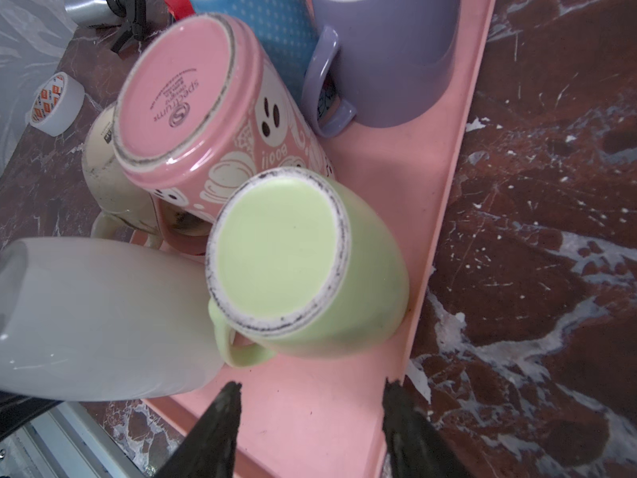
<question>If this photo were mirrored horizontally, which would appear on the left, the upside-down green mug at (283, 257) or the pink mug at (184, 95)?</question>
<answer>the upside-down green mug</answer>
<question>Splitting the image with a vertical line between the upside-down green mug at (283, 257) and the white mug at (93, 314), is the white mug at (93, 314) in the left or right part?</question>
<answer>left</answer>
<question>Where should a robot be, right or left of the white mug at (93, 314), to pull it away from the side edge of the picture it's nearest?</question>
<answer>right</answer>
